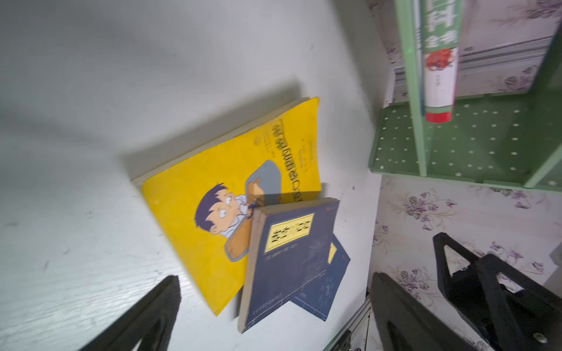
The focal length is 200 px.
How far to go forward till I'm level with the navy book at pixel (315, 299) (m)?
approximately 0.154 metres
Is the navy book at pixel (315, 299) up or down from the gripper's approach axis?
down
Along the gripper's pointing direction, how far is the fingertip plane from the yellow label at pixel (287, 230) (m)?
approximately 0.119 metres
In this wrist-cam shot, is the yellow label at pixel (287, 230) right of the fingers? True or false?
true
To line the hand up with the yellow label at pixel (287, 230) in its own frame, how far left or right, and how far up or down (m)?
0.012 metres right / 0.076 metres down
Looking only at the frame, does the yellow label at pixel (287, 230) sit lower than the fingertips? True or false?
false
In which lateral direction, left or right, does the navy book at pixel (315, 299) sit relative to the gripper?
right
